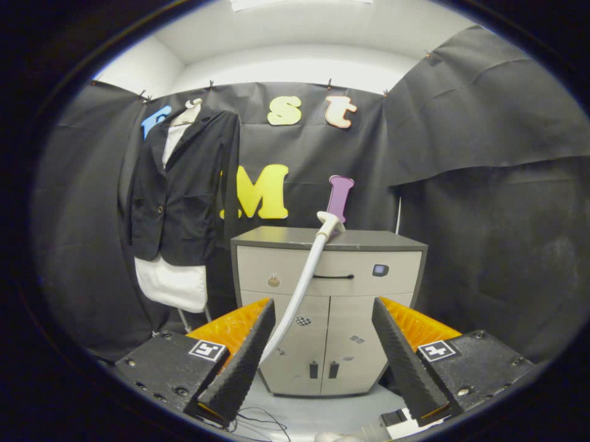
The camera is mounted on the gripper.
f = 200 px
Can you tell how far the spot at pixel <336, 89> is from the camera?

96.3 cm

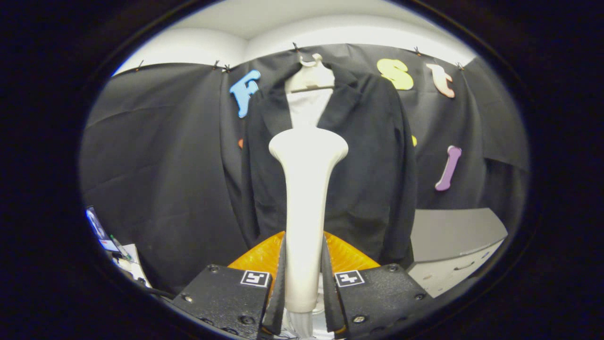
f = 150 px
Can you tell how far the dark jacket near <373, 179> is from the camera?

28.6 cm

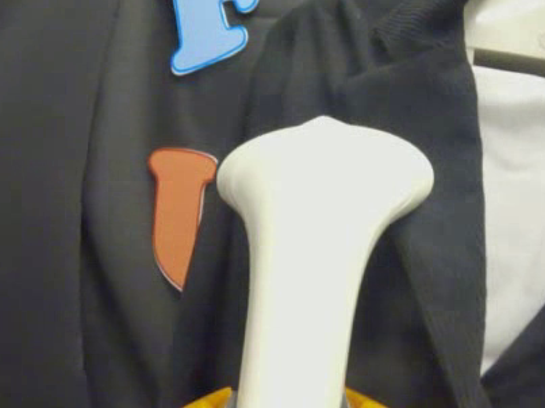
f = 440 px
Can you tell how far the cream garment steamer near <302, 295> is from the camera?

12.9 cm

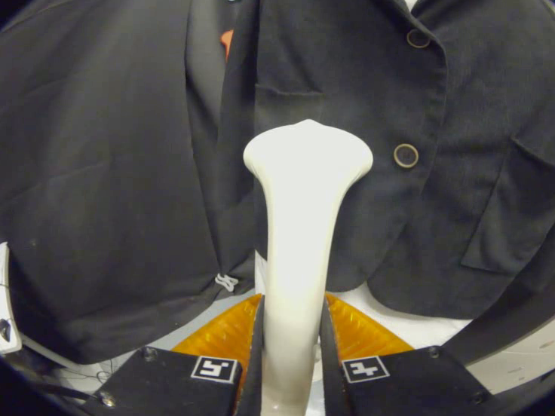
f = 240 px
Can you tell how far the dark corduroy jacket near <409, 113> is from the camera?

16.3 cm

